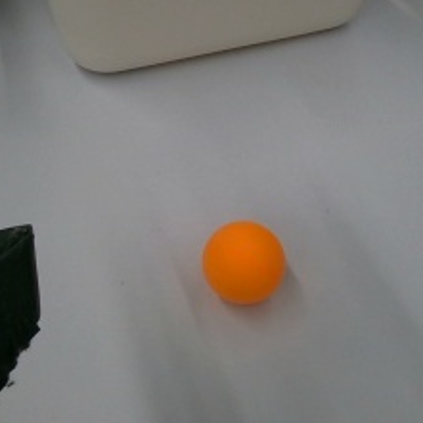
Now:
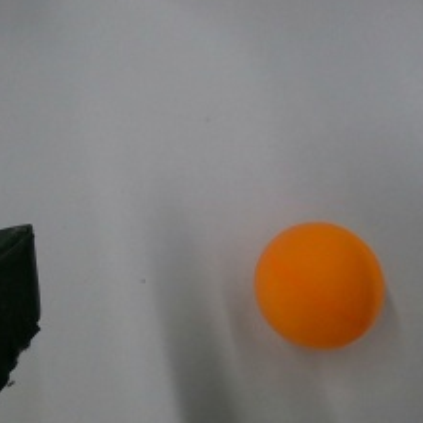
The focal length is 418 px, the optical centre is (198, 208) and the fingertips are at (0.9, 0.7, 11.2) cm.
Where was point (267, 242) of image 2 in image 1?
[207, 239]
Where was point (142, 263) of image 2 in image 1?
[119, 270]
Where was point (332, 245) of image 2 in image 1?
[252, 234]
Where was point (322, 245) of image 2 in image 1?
[246, 234]
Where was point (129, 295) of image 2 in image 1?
[111, 294]
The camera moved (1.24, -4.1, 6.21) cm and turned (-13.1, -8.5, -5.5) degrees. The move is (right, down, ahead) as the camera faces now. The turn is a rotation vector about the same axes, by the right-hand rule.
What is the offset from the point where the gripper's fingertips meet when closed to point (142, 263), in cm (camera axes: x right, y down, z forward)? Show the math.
Match in image 1: (119, 270)
Lens distortion: small
With the camera's turn undone = (119, 270) rotated by (13.1, 8.5, 5.5) degrees = (181, 169)
Shift in y = 169 - 263 = -94 px
Pixels from centre = 169 - 208 = -39 px
Depth = (focal length * move down - pixels from centre * move ahead) / shift = (418 * (-4.1) - (-39) * 6.21) / (-94) = (-1713.8 - (-242.19)) / (-94) = -1471.61 / (-94) = 15.7 cm
Right of the camera = (x - centre x) * depth / focal length = (142 - 198) * 15.7 / 418 = -2.1 cm
Down from the camera = (y - centre y) * depth / focal length = (263 - 208) * 15.7 / 418 = 2.1 cm
Offset = (right, down, depth) - fingertips = (-2.1, 2.1, 15.7) - (0.9, 0.7, 11.2) = (-3.0, 1.4, 4.5) cm
Between the fingers? no
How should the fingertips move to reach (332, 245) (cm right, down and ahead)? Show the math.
Match in image 1: (252, 234)
Lens distortion: small
With the camera's turn undone = (252, 234) rotated by (13.1, 8.5, 5.5) degrees = (320, 145)
Shift in y = 145 - 245 = -100 px
Pixels from centre = 145 - 208 = -63 px
Depth = (focal length * move down - pixels from centre * move ahead) / shift = (418 * (-4.1) - (-63) * 6.21) / (-100) = (-1713.8 - (-391.23)) / (-100) = -1322.57 / (-100) = 13.2 cm
Right of the camera = (x - centre x) * depth / focal length = (332 - 198) * 13.2 / 418 = 4.2 cm
Down from the camera = (y - centre y) * depth / focal length = (245 - 208) * 13.2 / 418 = 1.2 cm
Offset = (right, down, depth) - fingertips = (4.2, 1.2, 13.2) - (0.9, 0.7, 11.2) = (3.3, 0.5, 2.0) cm
Between the fingers? no
